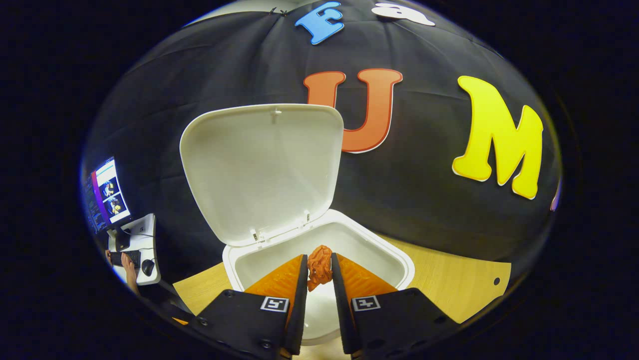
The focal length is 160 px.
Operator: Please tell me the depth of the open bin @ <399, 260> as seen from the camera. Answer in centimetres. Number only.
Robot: 17.2
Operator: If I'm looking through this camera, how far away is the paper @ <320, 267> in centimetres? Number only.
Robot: 12.1
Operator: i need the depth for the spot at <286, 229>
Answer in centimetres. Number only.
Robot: 23.5
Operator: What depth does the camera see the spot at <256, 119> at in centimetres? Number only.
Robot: 13.9
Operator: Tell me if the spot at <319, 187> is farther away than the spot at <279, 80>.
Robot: nope
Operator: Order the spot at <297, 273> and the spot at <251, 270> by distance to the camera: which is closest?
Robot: spot at <297, 273>
